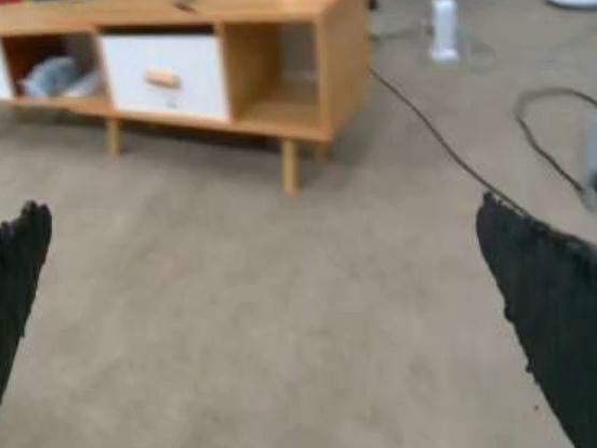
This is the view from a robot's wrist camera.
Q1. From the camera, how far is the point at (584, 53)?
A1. Roughly 1.9 metres.

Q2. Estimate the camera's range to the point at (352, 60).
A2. Roughly 1.4 metres.

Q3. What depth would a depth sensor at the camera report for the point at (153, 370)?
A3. Roughly 1.0 metres.

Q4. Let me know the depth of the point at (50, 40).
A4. Roughly 1.9 metres.

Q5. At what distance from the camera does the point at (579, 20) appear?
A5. Roughly 2.1 metres.

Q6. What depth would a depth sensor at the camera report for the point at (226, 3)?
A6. Roughly 1.4 metres.

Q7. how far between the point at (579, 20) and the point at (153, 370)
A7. Roughly 1.9 metres.

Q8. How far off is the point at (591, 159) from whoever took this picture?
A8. Roughly 1.3 metres.

